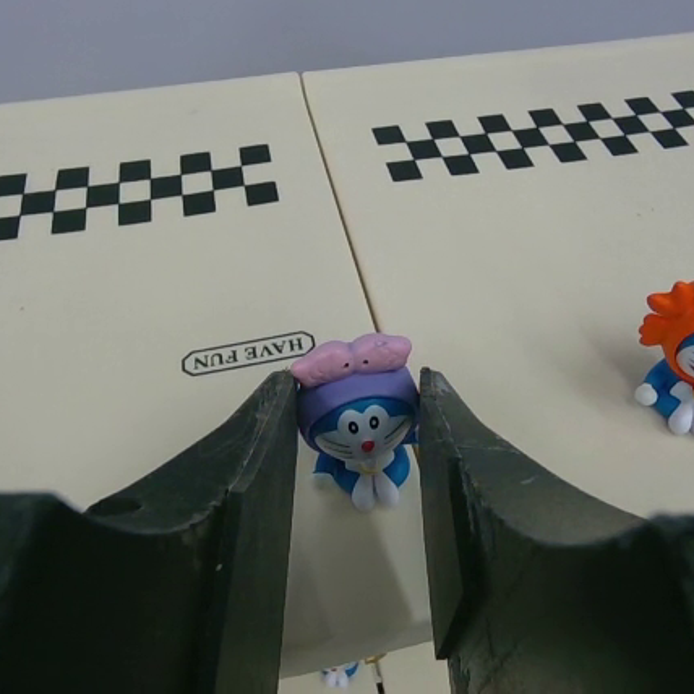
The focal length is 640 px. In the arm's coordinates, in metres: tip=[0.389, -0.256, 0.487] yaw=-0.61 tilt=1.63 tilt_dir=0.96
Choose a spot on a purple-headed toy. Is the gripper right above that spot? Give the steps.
Purple-headed toy: at (357, 393)
Going straight down, the gripper lands at: (357, 387)
Gap right in the image ~ 0.000 m
Gap up in the image ~ -0.011 m
Image right, in the arm's axes = (cos(yaw), sin(yaw)) = (cos(-0.61), sin(-0.61)) = (0.820, -0.573)
Image up, in the arm's axes = (-sin(yaw), cos(yaw)) = (0.573, 0.820)
Move = gap right * image right + gap up * image up = 0.000 * (0.820, -0.573) + (-0.011) * (0.573, 0.820) = (-0.006, -0.009) m
Goal = tip + move = (0.389, -0.256) + (-0.006, -0.009) = (0.383, -0.265) m
Distance to move = sqrt((-0.006)**2 + (-0.009)**2) = 0.011 m
Lined up (within 0.02 m)? 0.011 < 0.02, so yes
